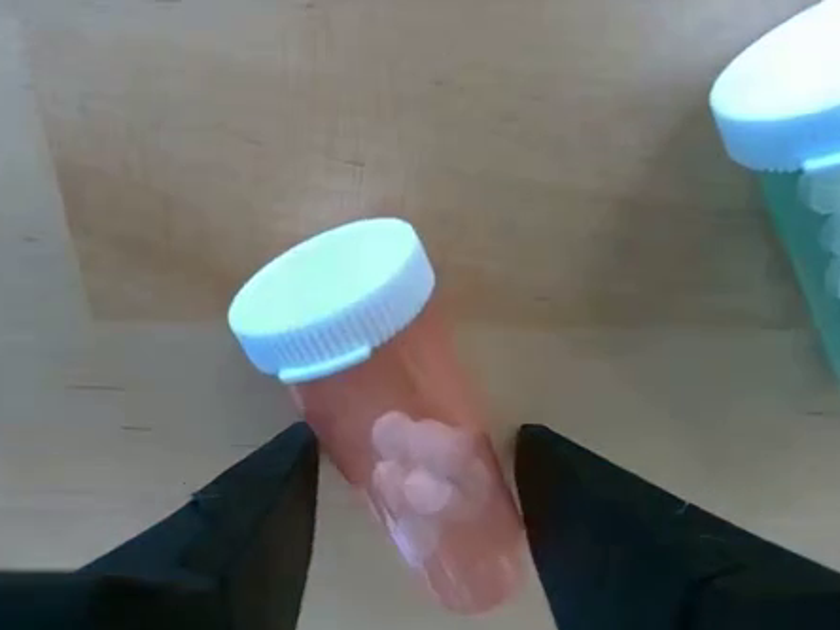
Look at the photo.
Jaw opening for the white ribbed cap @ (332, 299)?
around 0.028m

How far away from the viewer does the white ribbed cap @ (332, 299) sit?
around 0.080m

